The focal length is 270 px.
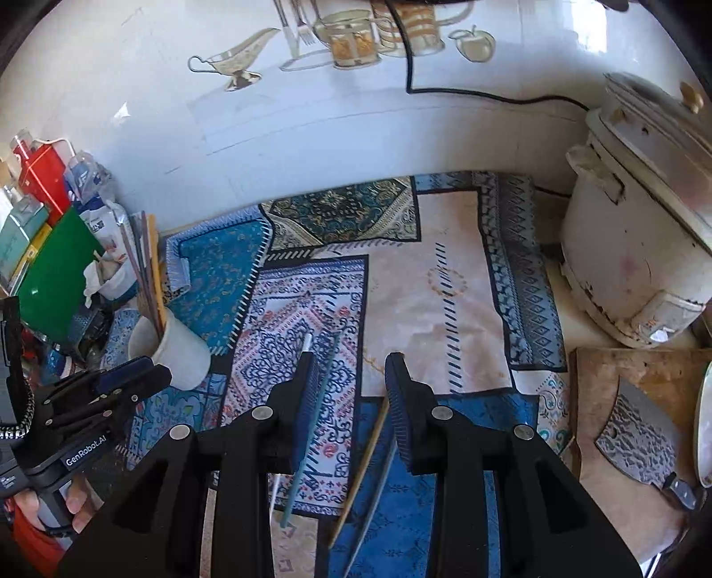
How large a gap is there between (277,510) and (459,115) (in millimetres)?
506

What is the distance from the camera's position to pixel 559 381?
8.83 inches

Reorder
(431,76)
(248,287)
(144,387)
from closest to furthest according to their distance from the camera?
(144,387) < (431,76) < (248,287)

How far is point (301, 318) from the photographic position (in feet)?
1.158

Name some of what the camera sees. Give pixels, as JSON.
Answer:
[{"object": "green board", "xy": [54, 276]}, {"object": "cleaver", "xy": [641, 440]}, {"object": "teal chopstick", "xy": [312, 427]}, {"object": "rice cooker", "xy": [632, 231]}]

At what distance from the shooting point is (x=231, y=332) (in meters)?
0.366

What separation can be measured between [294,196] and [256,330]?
0.210 m

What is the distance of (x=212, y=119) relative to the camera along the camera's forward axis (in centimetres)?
30.1

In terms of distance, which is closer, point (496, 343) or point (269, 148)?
point (496, 343)

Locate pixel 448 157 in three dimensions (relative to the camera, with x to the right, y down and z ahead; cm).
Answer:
(13.7, -18.7, 32.6)

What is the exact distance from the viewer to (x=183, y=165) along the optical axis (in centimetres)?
37.0

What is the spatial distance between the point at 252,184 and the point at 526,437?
0.457m

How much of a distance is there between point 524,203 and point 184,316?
0.553 m

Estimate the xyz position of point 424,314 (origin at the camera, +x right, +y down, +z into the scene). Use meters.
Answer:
(0.090, 0.024, 0.314)

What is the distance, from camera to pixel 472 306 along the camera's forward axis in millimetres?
301

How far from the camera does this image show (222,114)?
296 millimetres

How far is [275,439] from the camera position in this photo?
0.068 m

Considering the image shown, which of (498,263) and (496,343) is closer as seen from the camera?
(496,343)
